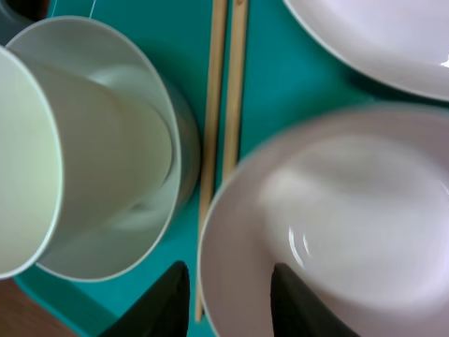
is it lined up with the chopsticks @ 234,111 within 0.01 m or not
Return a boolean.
false
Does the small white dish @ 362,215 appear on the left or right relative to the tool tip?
right
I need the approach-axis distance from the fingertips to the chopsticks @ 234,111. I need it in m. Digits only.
0.081
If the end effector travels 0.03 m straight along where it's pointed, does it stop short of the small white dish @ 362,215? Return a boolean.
true
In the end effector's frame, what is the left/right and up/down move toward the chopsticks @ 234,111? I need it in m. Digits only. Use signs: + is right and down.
0.003, -0.032
